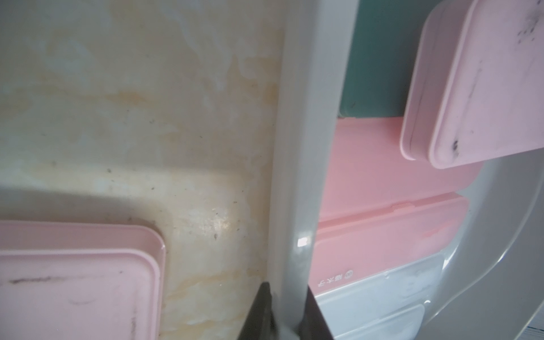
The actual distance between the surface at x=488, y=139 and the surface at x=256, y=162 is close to five inches.
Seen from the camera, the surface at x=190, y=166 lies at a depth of five inches.
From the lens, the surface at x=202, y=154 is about five inches away.
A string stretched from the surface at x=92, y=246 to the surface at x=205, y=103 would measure four inches.
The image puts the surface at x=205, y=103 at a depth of four inches.
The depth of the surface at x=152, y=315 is five inches.
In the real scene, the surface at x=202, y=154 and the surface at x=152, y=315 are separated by four inches, point to point.
